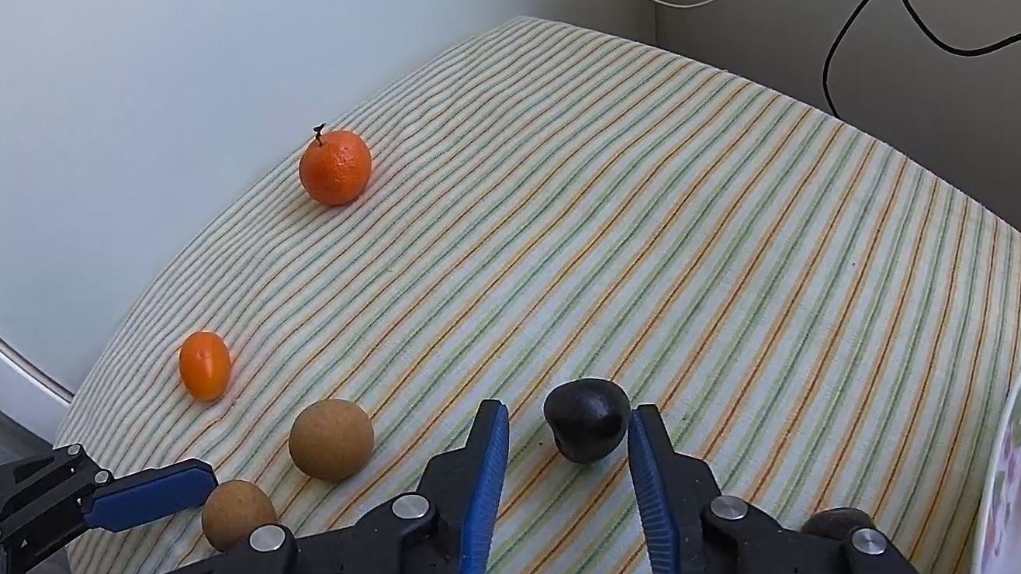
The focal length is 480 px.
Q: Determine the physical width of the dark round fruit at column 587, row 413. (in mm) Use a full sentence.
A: The real-world width of the dark round fruit at column 587, row 413 is close to 22 mm.
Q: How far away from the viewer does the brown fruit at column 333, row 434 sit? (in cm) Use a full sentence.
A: The brown fruit at column 333, row 434 is at a depth of 12.4 cm.
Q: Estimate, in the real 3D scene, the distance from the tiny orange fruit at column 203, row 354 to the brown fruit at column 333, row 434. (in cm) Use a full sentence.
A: A string stretched from the tiny orange fruit at column 203, row 354 to the brown fruit at column 333, row 434 would measure 8.2 cm.
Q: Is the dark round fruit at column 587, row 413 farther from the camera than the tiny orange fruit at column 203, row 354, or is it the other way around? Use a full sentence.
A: Depth comparison of the dark round fruit at column 587, row 413 and the tiny orange fruit at column 203, row 354: the farther is the tiny orange fruit.
